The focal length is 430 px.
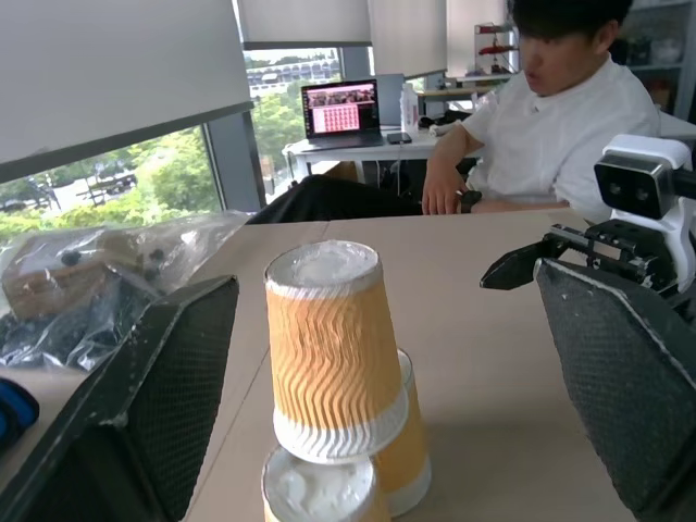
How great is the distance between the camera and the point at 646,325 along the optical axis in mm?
66

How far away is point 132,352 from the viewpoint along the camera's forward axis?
6.5 cm

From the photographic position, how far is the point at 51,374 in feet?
1.367

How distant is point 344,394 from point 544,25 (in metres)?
0.903

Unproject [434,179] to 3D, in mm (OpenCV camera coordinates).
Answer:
(201, -187, 989)

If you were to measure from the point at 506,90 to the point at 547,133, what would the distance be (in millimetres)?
177

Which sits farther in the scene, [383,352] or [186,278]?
[186,278]

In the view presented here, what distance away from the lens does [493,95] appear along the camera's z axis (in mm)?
1105

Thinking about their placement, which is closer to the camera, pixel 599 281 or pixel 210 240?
pixel 599 281

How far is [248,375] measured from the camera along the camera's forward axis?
1.271ft

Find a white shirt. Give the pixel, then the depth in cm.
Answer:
[566, 119], 93.0 cm

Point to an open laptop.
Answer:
(340, 110)

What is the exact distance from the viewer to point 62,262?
0.465 meters

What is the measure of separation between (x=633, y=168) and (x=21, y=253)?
586 millimetres

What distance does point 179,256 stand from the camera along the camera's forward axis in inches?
23.72

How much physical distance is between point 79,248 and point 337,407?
438 millimetres

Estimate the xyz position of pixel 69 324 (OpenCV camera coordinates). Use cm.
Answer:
(-27.8, 6.4, 42.4)

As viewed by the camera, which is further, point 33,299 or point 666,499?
point 33,299

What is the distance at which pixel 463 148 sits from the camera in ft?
3.558
